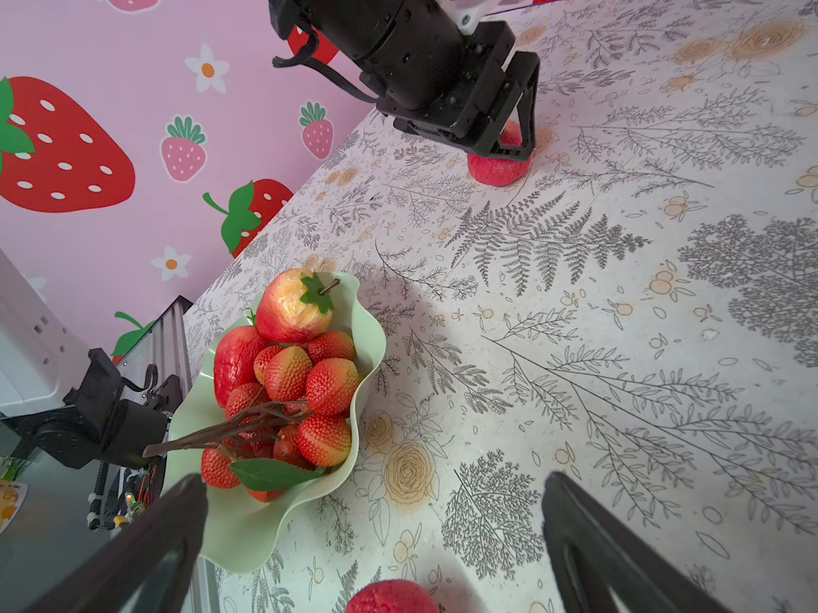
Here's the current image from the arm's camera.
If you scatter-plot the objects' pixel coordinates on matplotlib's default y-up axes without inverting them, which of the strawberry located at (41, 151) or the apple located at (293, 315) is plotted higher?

the apple

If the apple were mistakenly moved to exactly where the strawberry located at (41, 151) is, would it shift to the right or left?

left

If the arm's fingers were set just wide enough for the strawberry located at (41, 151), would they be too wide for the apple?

yes

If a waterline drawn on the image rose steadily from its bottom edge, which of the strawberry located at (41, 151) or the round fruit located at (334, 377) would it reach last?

the strawberry

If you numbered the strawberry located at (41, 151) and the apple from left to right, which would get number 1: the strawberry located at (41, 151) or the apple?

the strawberry

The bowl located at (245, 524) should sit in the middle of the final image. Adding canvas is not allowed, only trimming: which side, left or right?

right

